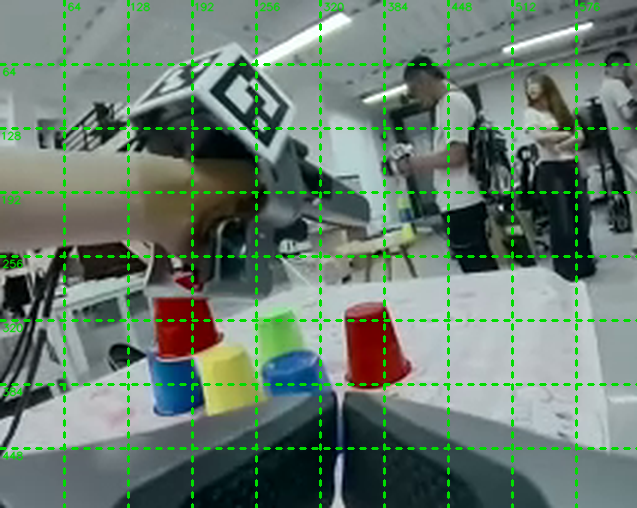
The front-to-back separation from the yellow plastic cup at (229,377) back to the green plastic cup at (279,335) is 120mm.
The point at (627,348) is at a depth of 1518mm.
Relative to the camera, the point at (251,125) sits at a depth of 223mm.
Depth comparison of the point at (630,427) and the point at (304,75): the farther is the point at (304,75).
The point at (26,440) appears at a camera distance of 381mm.
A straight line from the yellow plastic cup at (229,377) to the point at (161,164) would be 205mm long.
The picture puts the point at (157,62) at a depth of 3539mm.
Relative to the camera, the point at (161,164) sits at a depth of 205mm.
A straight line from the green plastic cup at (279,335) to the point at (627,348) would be 1945mm long.
